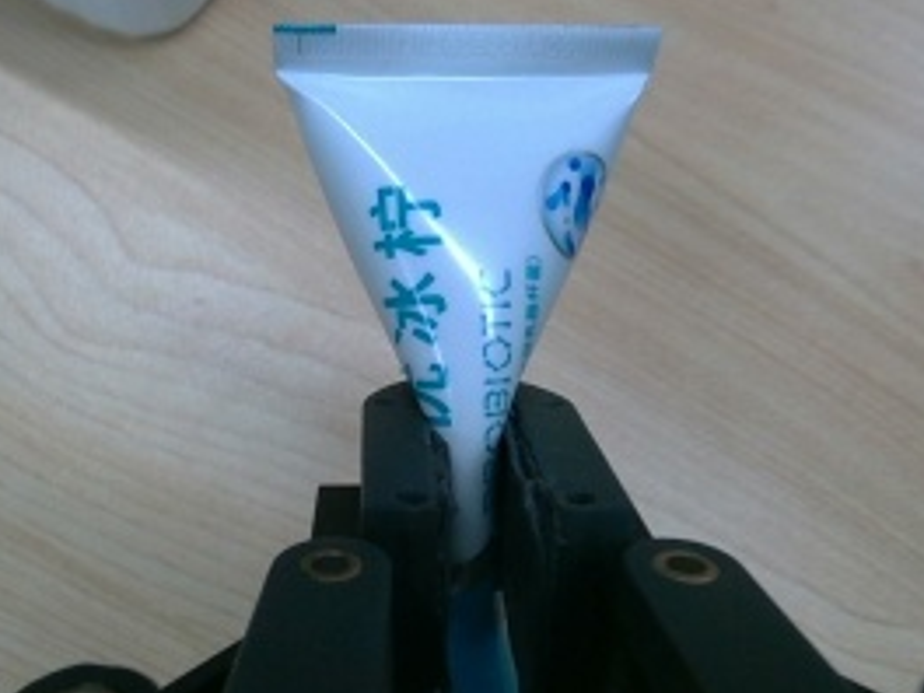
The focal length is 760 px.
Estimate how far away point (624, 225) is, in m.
0.21
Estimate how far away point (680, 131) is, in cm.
21.8
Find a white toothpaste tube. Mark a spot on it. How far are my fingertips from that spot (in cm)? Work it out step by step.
Where the fingertips would meet: pixel (454, 439), depth ≈ 11.2 cm
White toothpaste tube: pixel (460, 117), depth ≈ 7.8 cm
Ahead = object depth − fingertip depth = 7.8 − 11.2 = -3.4 cm
Right of the fingertips ≈ -0.2 cm
Down from the fingertips ≈ -3.5 cm
Distance = √(ahead² + right² + down²) = √((-3.4)² + (-0.2)² + (-3.5)²) = 4.9 cm
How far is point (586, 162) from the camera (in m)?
0.08
